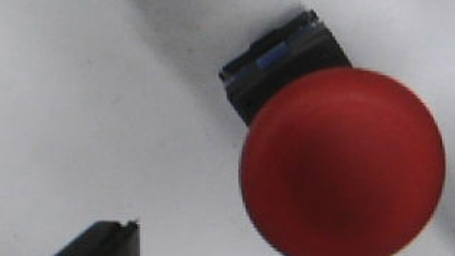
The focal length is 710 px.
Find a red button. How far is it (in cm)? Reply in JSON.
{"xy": [343, 155], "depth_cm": 12.6}
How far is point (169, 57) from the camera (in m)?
0.193
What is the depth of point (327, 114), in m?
0.124
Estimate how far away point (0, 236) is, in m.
0.199
